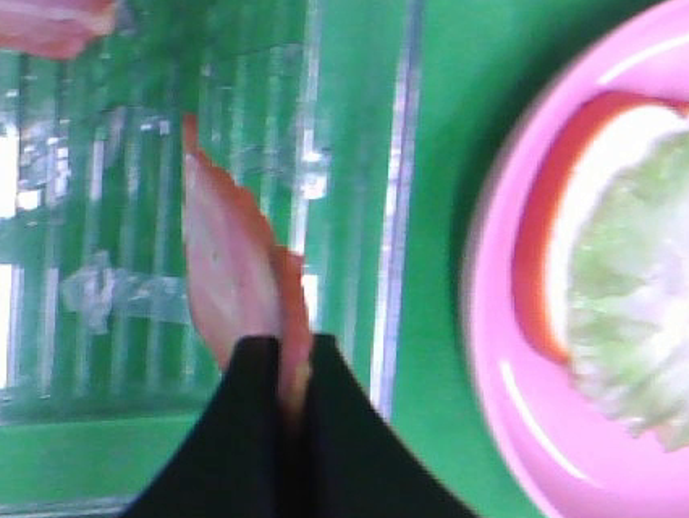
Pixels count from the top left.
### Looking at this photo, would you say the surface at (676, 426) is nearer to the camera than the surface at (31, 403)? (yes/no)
No.

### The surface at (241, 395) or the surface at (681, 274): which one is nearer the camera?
The surface at (241, 395).

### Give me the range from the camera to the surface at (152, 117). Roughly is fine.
24 centimeters.

